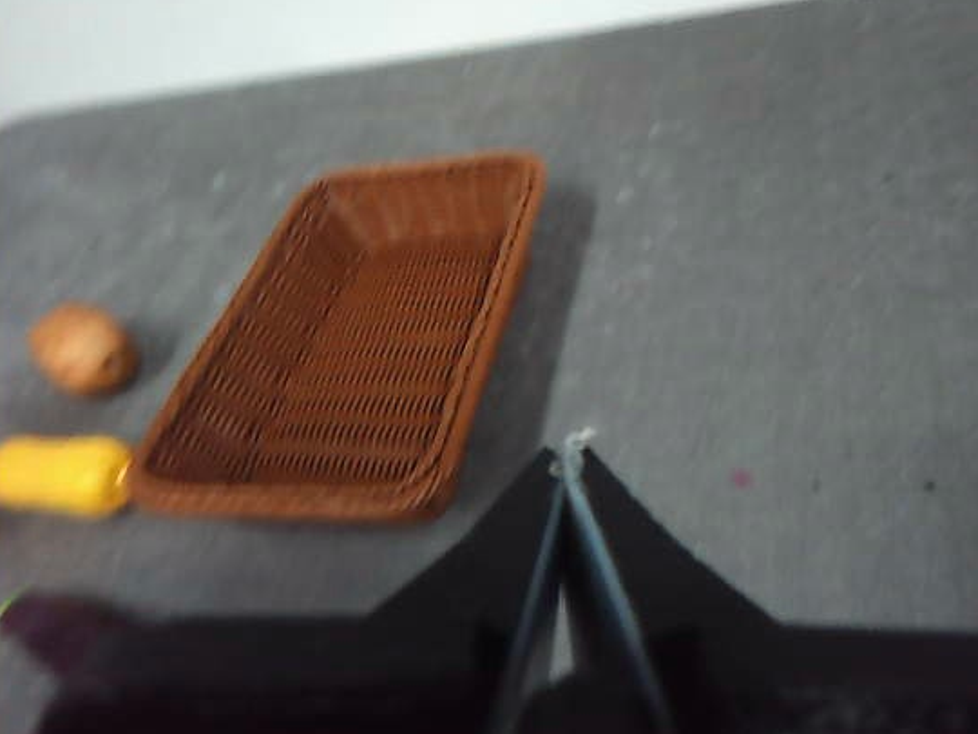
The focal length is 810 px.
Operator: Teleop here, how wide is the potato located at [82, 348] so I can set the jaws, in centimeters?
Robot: 7.2
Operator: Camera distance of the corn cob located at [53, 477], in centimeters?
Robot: 49.1
